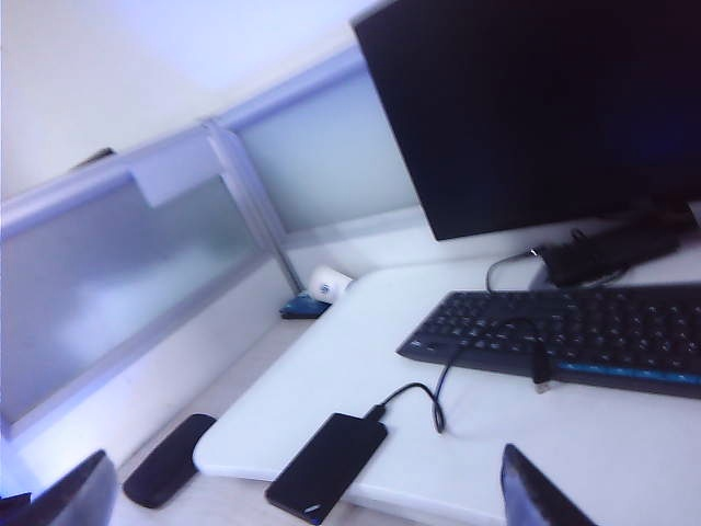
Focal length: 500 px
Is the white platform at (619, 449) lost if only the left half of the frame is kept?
Yes

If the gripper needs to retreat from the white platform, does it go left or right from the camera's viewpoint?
Left

